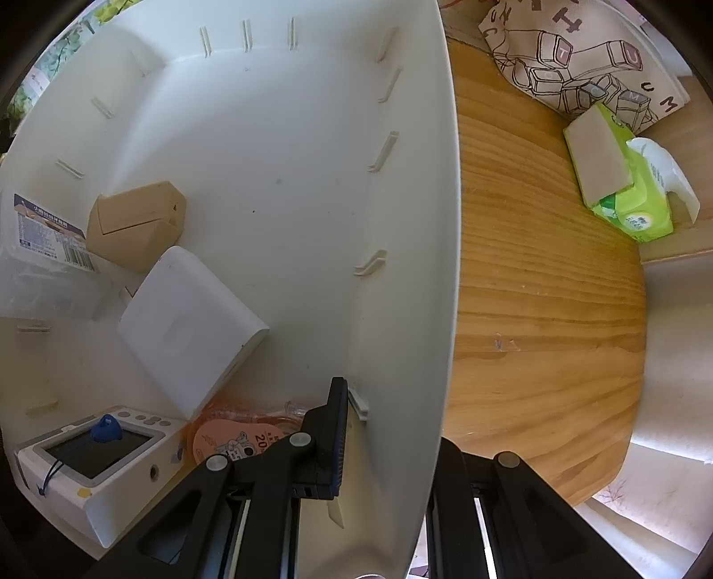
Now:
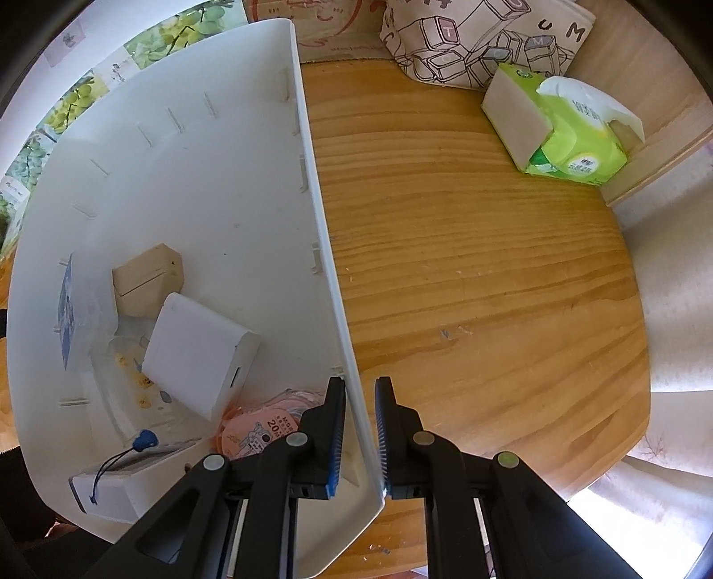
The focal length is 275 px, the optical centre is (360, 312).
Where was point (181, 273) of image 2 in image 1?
moved
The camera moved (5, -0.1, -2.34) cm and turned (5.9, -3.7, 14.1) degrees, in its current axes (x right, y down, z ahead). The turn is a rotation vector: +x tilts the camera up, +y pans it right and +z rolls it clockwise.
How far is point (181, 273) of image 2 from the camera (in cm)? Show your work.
Same point in image 1: it moved, so can't triangulate
Depth ~ 14.2 cm
